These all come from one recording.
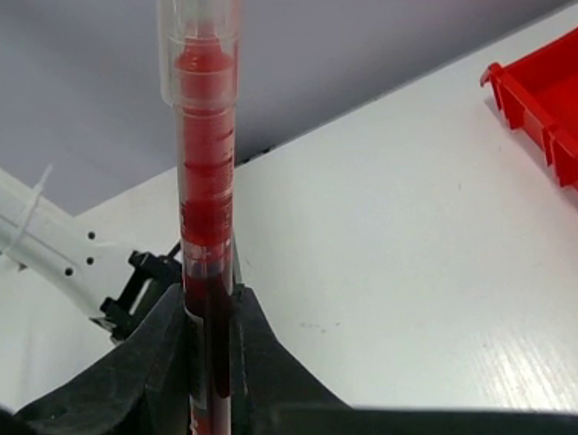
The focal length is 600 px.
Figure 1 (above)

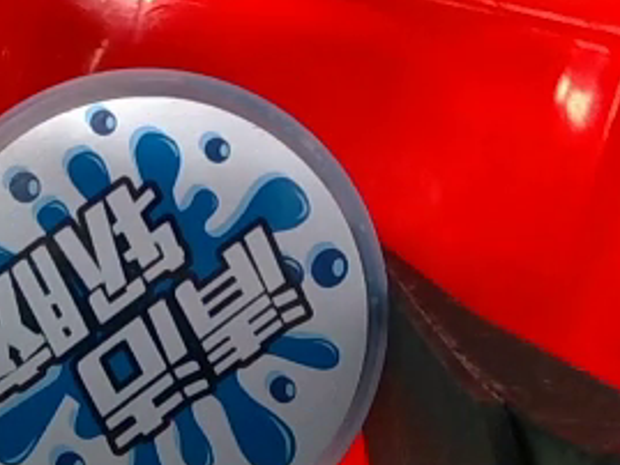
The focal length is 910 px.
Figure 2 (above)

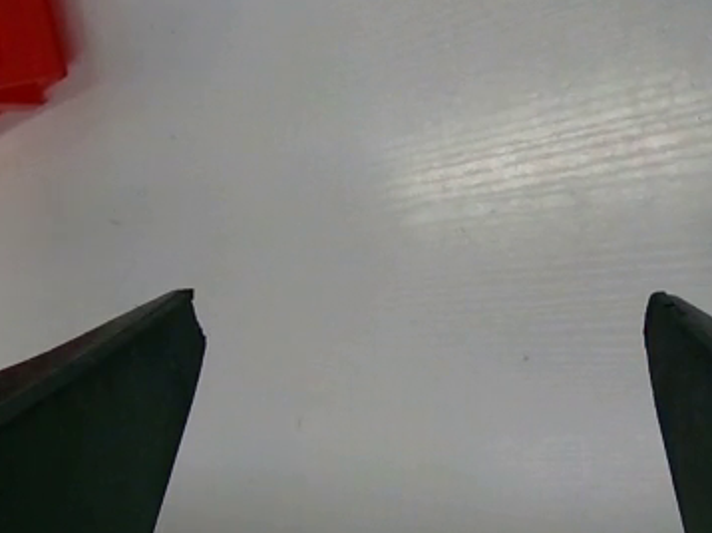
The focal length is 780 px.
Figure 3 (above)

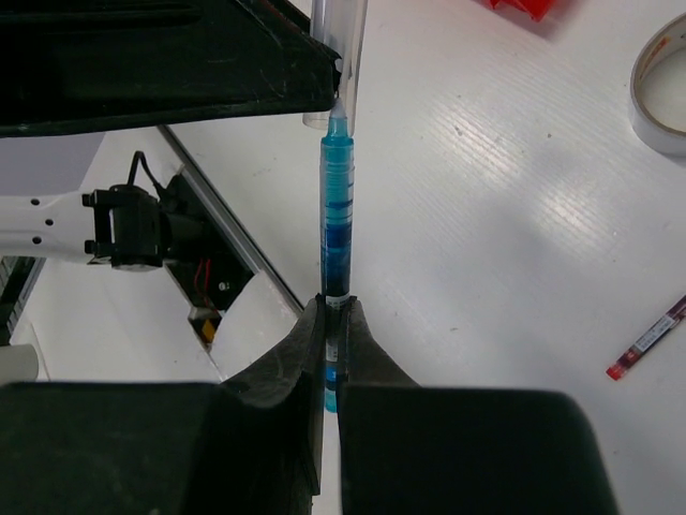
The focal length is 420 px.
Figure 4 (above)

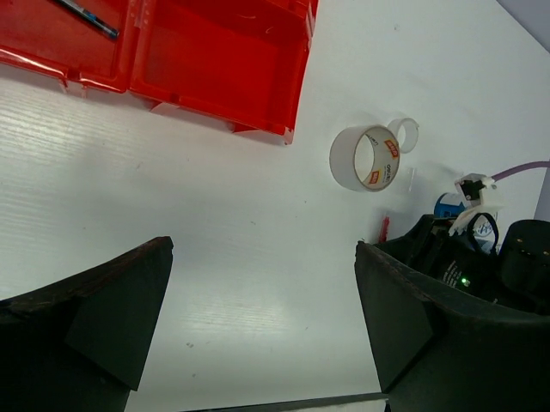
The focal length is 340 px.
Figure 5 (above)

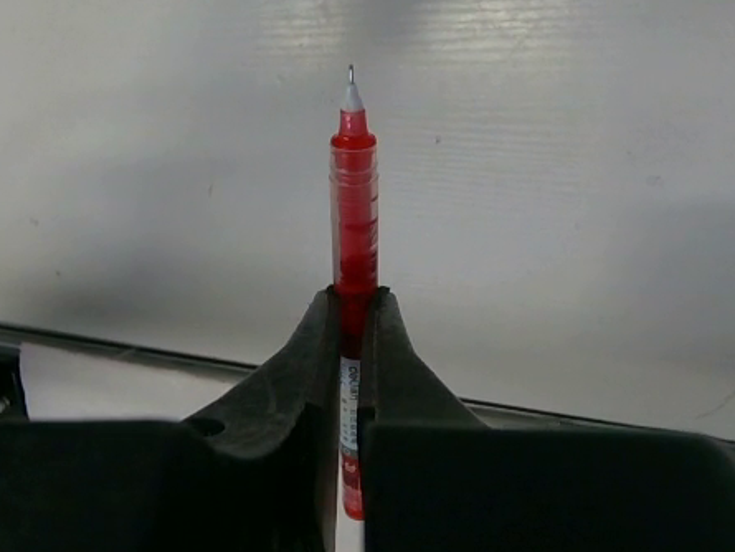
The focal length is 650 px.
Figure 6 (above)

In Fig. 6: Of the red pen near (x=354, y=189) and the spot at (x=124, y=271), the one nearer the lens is the red pen near (x=354, y=189).
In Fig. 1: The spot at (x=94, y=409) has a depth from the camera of 72 millimetres.
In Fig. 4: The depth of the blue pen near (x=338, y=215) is 122 millimetres.
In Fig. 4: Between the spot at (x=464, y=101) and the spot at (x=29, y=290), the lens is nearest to the spot at (x=464, y=101).
